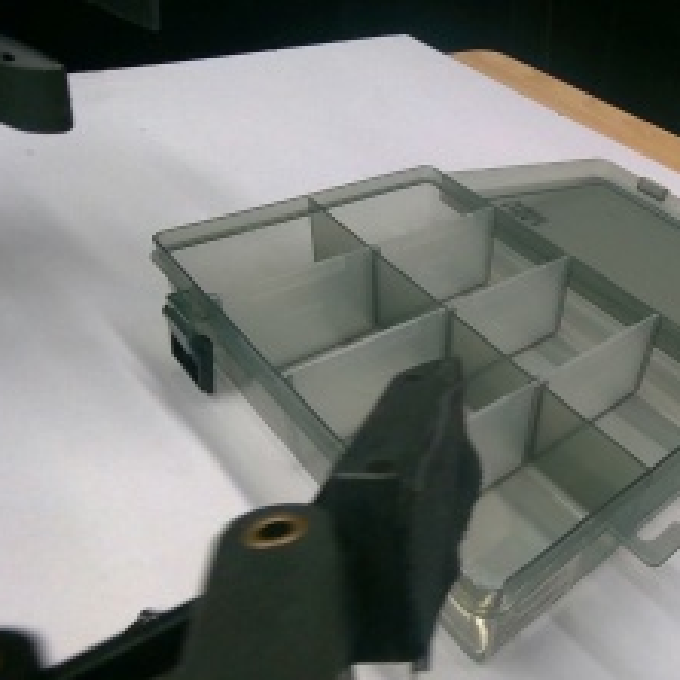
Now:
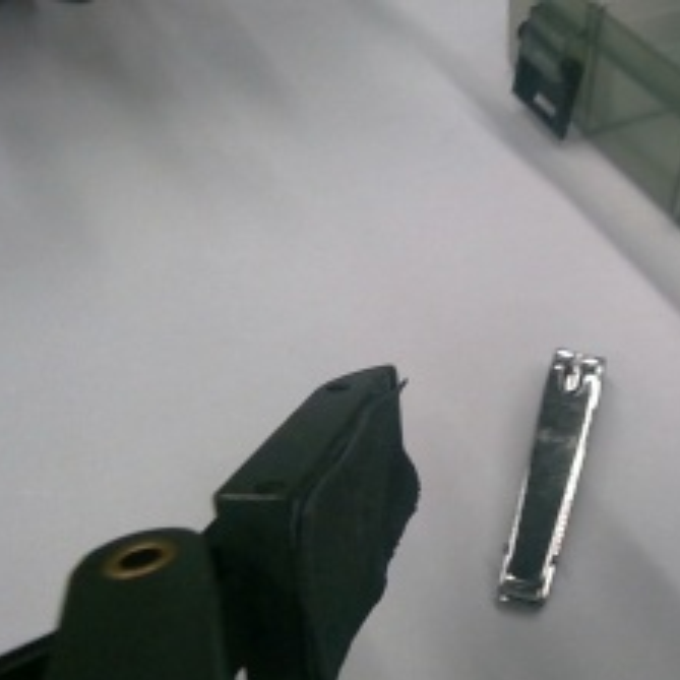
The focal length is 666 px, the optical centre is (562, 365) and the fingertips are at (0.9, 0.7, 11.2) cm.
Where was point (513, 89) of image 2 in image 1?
[172, 352]
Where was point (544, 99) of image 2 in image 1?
[188, 363]
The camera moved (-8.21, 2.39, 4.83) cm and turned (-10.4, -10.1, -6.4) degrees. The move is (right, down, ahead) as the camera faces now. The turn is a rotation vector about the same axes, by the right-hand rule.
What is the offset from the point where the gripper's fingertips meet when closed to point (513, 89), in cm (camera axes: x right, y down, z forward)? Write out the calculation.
Same point in image 1: (172, 352)
Lens distortion: small
Without the rotation = (172, 352) rotated by (10.4, 10.1, 6.4) degrees = (319, 200)
Disparity in x = 319 − 513 = -194 px
Pixels from centre = 319 − 562 = -243 px
Depth = (focal length × move right − pixels from centre × move ahead) ÷ disparity = (666 × (-8.21) − (-243) × 4.83) ÷ (-194) = (-5467.86 − (-1173.69)) ÷ (-194) = -4294.17 ÷ (-194) = 22.1 cm
Right of the camera = (x − centre x) × depth ÷ focal length = (513 − 562) × 22.1 ÷ 666 = -1.6 cm
Down from the camera = (y − centre y) × depth ÷ focal length = (89 − 365) × 22.1 ÷ 666 = -9.2 cm
Offset = (right, down, depth) − fingertips = (-1.6, -9.2, 22.1) − (0.9, 0.7, 11.2) = (-2.5, -9.9, 10.9) cm
Between the fingers? no
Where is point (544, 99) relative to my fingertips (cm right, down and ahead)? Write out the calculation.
Same point in image 1: (188, 363)
Lens distortion: small
Without the rotation = (188, 363) rotated by (10.4, 10.1, 6.4) degrees = (333, 212)
Disparity in x = 333 − 544 = -211 px
Pixels from centre = 333 − 562 = -229 px
Depth = (focal length × move right − pixels from centre × move ahead) ÷ disparity = (666 × (-8.21) − (-229) × 4.83) ÷ (-211) = (-5467.86 − (-1106.07)) ÷ (-211) = -4361.79 ÷ (-211) = 20.7 cm
Right of the camera = (x − centre x) × depth ÷ focal length = (544 − 562) × 20.7 ÷ 666 = -0.6 cm
Down from the camera = (y − centre y) × depth ÷ focal length = (99 − 365) × 20.7 ÷ 666 = -8.3 cm
Offset = (right, down, depth) − fingertips = (-0.6, -8.3, 20.7) − (0.9, 0.7, 11.2) = (-1.5, -9.0, 9.5) cm
Between the fingers? no
